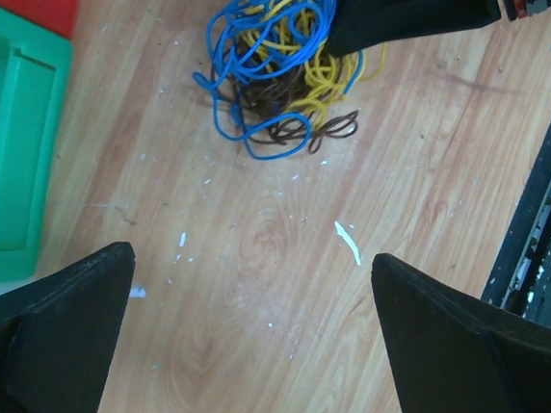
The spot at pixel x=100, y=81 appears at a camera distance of 23.0 cm.
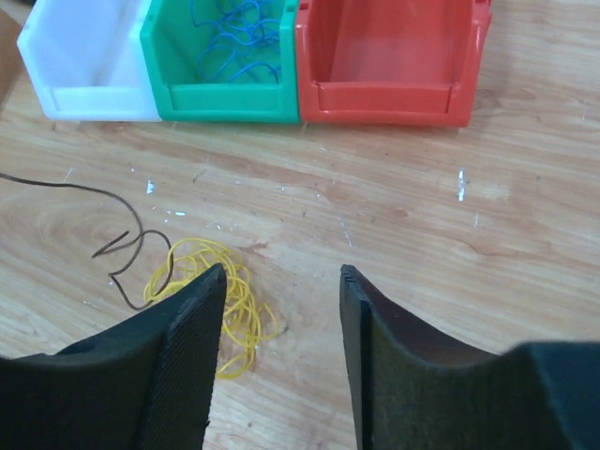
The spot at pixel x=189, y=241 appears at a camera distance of 32.3 cm.
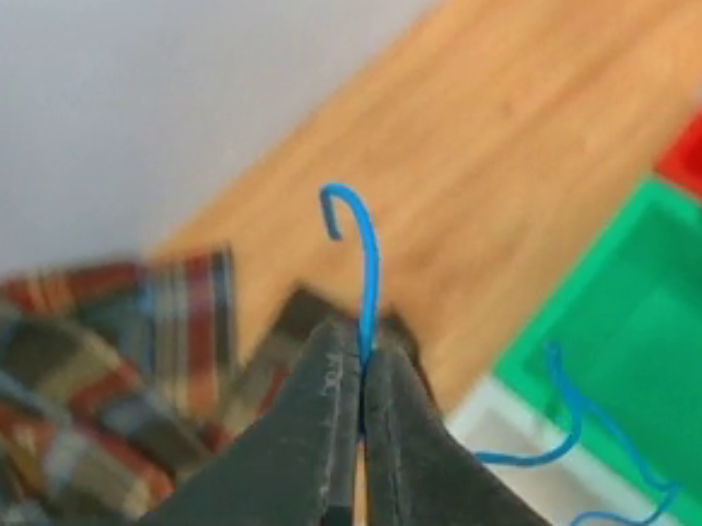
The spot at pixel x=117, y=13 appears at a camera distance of 54.1 cm.
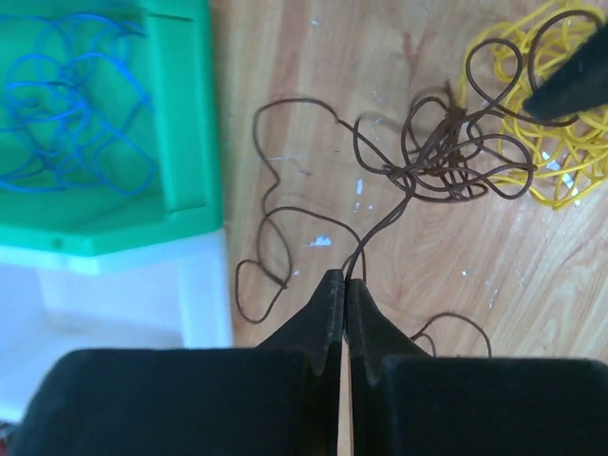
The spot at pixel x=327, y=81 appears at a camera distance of 21.8 cm.
